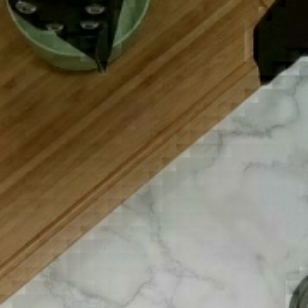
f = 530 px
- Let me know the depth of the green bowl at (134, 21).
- 41.8 cm
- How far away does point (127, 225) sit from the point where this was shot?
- 45.0 cm
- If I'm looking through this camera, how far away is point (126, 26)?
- 41.6 cm
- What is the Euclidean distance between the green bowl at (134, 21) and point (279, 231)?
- 21.4 cm
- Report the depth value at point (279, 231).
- 46.6 cm
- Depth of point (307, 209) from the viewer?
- 47.2 cm
